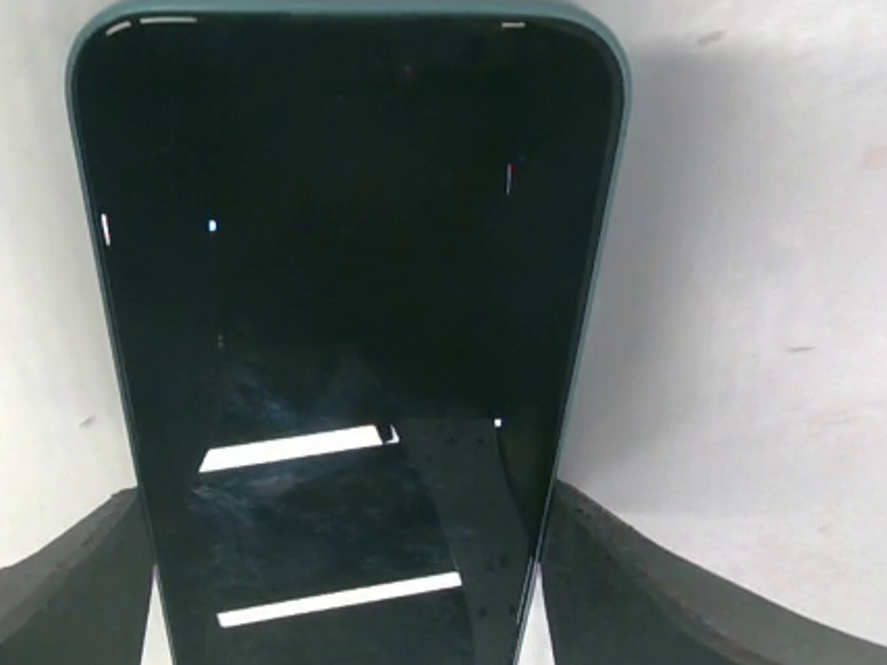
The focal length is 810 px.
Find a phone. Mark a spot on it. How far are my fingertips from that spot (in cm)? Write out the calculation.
Where the fingertips would meet: at (348, 504), depth ≈ 14.9 cm
Phone: at (345, 194), depth ≈ 10.9 cm
Forward = object depth - fingertip depth = 10.9 - 14.9 = -4.0 cm
Right of the fingertips ≈ 0.0 cm
Down from the fingertips ≈ -4.6 cm
Distance = √(forward² + right² + down²) = √((-4.0)² + 0.0² + (-4.6)²) = 6.1 cm
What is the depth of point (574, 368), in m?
0.12
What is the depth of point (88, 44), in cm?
9.9
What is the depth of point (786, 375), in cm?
12.9
